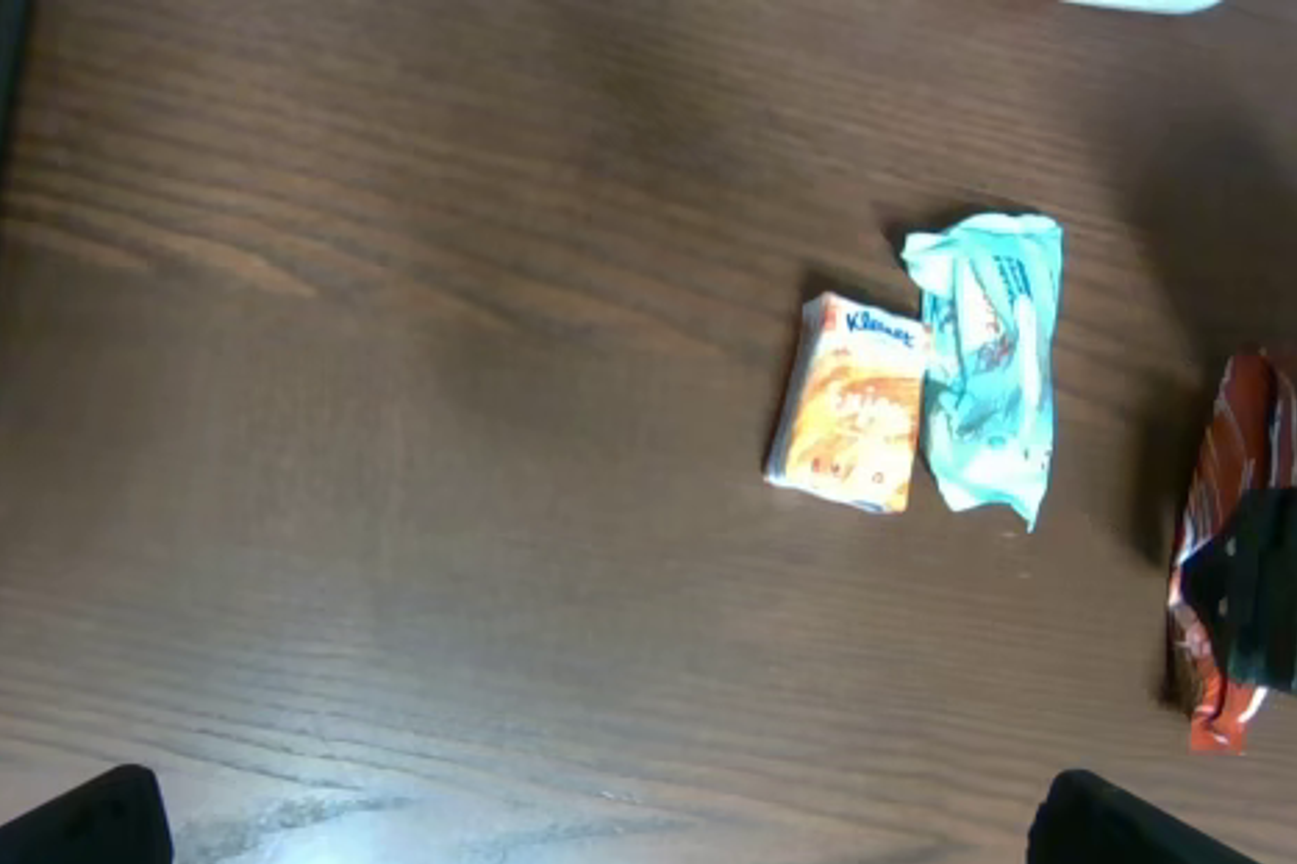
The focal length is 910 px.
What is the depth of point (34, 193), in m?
0.33
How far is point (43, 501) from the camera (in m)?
0.32
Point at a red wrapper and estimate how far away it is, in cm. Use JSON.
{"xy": [1248, 459], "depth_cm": 36.9}
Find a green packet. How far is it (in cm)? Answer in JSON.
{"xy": [984, 265], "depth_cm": 33.6}
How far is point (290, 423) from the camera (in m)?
0.34
